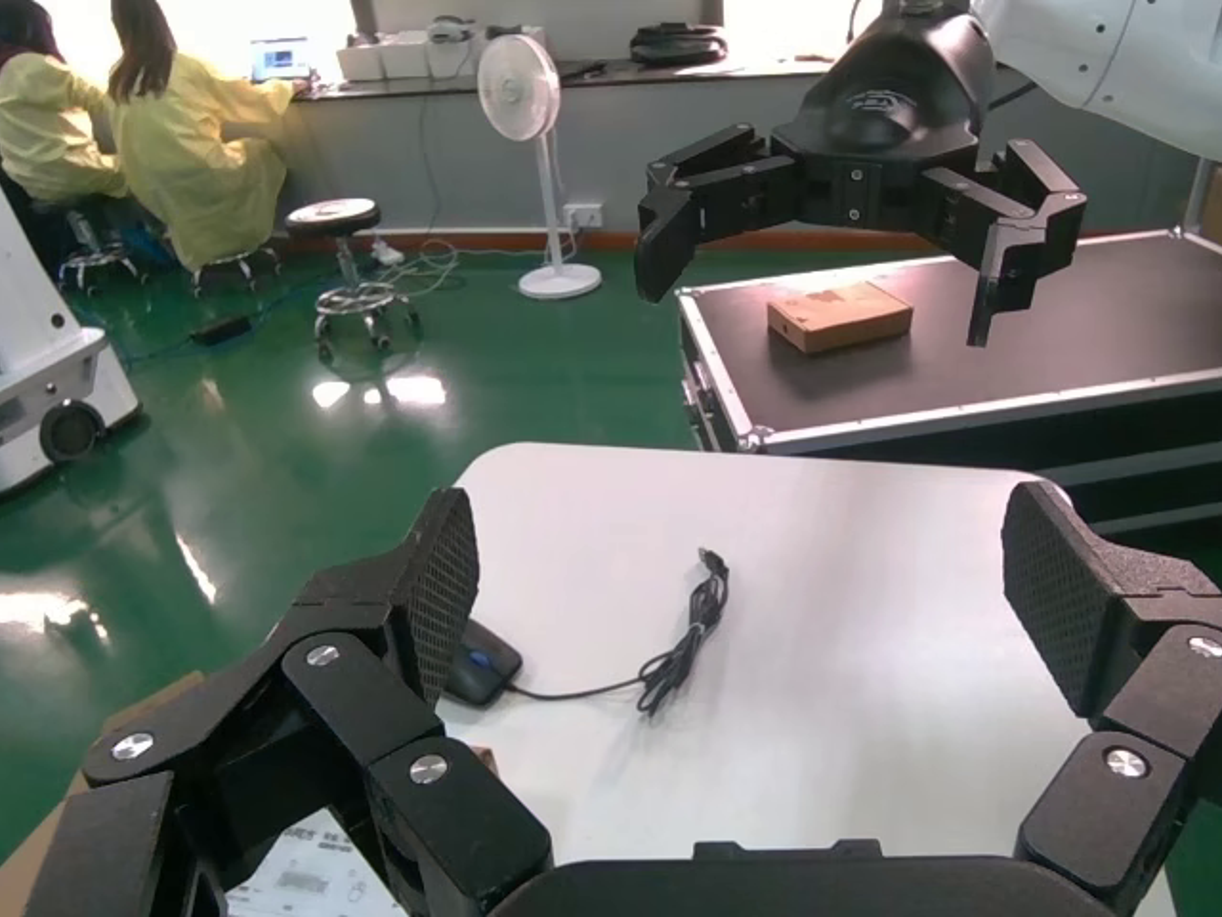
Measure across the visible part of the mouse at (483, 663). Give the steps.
Physical size ≈ 5.5 cm
Opposite edges: (464, 703), (497, 637)
Size in the image = √((497 − 464)² + (703 − 637)²) = 74 px
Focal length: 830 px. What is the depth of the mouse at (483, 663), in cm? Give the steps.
Distance = focal length × physical size / size in the image = 830 × 5.5 / 74 = 61.7 cm
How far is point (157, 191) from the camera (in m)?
3.333
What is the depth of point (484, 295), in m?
3.365
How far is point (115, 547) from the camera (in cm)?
205.4
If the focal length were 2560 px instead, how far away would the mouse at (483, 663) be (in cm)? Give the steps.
Distance = focal length × physical size / size in the image = 2560 × 5.5 / 74 = 190.3 cm
